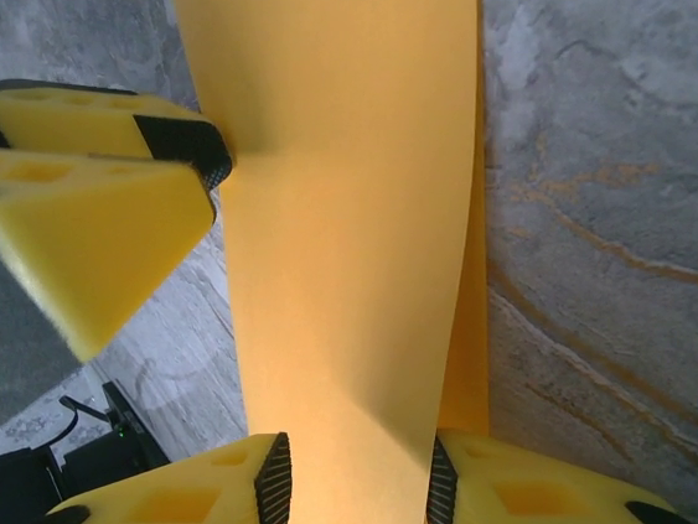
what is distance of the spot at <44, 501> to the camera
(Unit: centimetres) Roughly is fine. Approx. 39 centimetres.
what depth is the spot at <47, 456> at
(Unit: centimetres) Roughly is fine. Approx. 43 centimetres.
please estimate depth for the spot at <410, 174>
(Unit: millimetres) Approx. 86 millimetres.
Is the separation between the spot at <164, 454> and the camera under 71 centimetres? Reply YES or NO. YES.
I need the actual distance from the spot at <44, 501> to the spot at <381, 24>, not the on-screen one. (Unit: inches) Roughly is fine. Approx. 19 inches.
